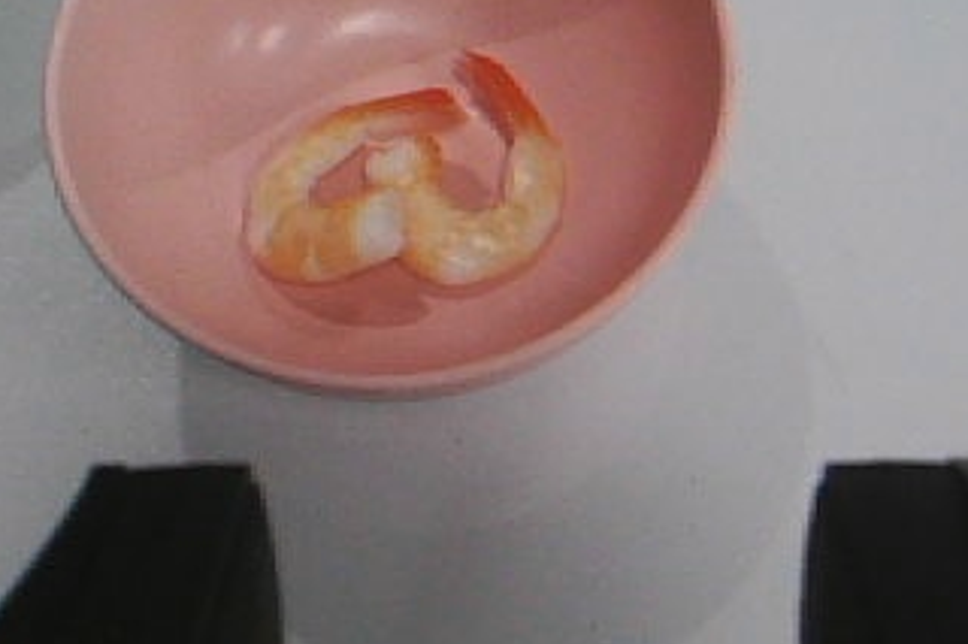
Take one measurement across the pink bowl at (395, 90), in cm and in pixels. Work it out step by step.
True size ~ 13.3 cm
Endpoints: (46, 90), (730, 90)
Size in the image = 730 - 46 = 684 px
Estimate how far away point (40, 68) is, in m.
0.363
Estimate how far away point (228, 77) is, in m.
0.334
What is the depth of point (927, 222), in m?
0.341
